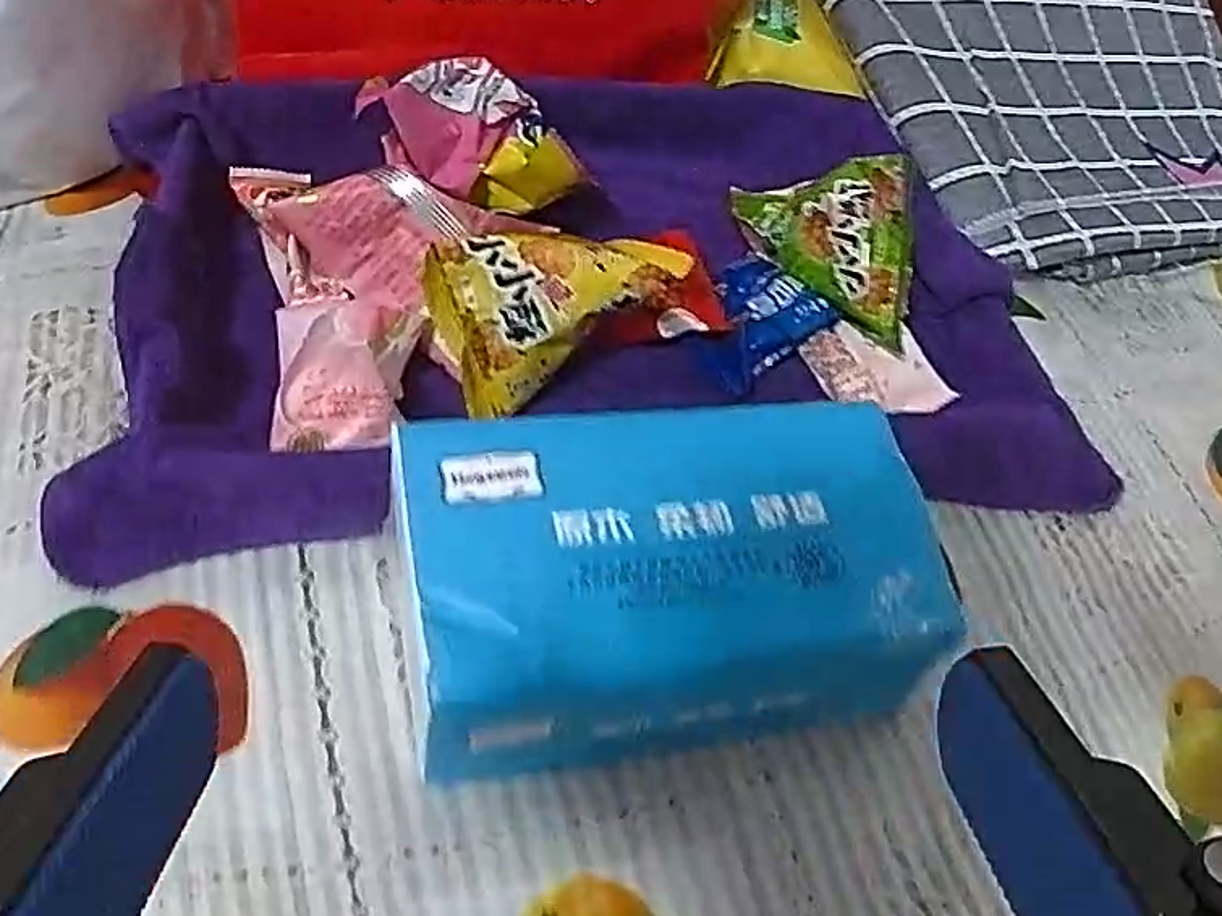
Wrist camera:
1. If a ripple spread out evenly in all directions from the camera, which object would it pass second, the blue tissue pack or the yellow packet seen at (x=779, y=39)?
The yellow packet.
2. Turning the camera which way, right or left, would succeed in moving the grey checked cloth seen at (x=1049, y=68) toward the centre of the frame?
Right.
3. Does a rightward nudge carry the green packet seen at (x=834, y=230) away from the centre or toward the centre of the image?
Away from the centre.
